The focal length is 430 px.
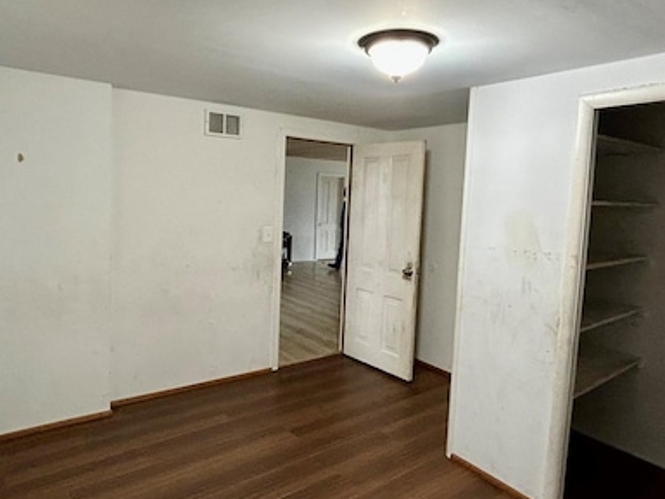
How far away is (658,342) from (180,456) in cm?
308

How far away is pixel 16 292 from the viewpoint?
258cm

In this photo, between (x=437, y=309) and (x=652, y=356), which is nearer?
(x=652, y=356)

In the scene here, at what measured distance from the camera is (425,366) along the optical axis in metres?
4.31

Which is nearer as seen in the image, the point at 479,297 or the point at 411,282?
the point at 479,297

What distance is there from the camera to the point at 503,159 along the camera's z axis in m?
2.49

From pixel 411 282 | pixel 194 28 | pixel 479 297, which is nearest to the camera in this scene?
pixel 194 28

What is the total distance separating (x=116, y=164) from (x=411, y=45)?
2.24 metres

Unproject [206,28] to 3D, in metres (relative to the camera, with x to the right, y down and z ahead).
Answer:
(-0.53, -0.92, 1.71)

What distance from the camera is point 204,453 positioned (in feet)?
8.72

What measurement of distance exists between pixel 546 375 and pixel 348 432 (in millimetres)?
1352

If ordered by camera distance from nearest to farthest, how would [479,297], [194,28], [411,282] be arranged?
[194,28] → [479,297] → [411,282]

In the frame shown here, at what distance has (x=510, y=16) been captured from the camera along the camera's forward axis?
1.54 m

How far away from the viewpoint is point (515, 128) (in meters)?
2.43

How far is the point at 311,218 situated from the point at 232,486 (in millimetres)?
7149

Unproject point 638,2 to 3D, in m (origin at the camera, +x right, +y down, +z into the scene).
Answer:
(0.99, -0.81, 1.43)

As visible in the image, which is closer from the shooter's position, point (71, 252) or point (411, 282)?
point (71, 252)

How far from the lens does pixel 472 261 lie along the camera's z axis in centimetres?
268

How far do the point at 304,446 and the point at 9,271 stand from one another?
2146 millimetres

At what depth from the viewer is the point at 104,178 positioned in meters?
2.80

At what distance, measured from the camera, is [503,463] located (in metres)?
2.57

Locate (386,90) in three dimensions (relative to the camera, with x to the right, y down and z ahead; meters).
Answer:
(0.33, -1.02, 2.71)

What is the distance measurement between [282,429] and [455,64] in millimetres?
2506
